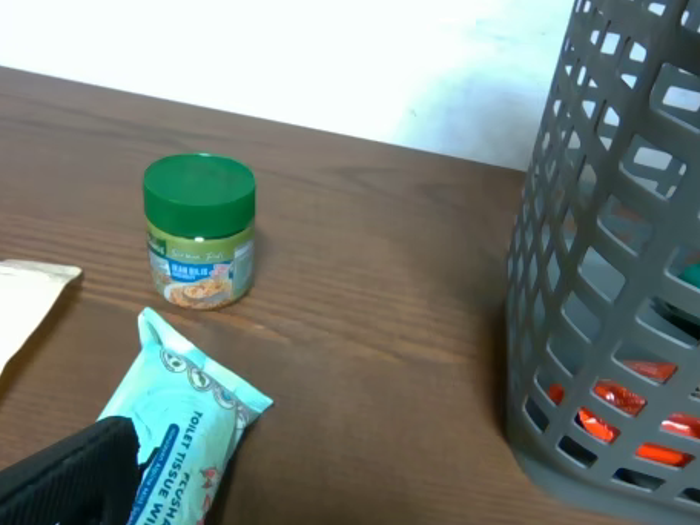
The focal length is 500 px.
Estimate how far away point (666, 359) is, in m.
0.193
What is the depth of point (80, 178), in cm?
42.8
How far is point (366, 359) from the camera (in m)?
0.328
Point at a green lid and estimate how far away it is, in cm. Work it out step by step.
Location: (198, 186)
Edges: (145, 195), (255, 195)
Span in pixels = 255 − 145 = 110 px
Actual span ≈ 6.2 cm
Depth = focal length × actual span / span in pixels = 500 × 6.2 / 110 = 28.2 cm
